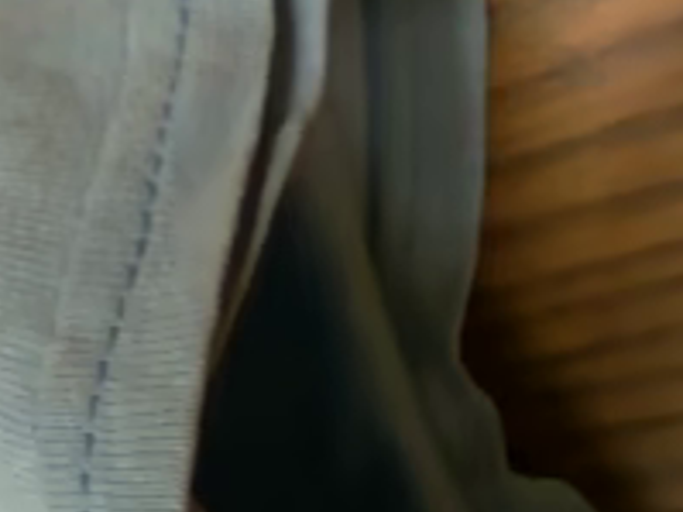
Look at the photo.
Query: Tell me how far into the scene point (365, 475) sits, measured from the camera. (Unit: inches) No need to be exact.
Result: ~6 in
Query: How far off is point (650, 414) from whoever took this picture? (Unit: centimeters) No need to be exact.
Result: ~15 cm
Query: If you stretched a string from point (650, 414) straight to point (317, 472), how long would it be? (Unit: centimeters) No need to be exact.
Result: ~4 cm
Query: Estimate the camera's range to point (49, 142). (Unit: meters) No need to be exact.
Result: ~0.16 m
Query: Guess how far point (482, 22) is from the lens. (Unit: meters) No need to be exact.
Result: ~0.14 m
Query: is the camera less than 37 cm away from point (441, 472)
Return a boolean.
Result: true
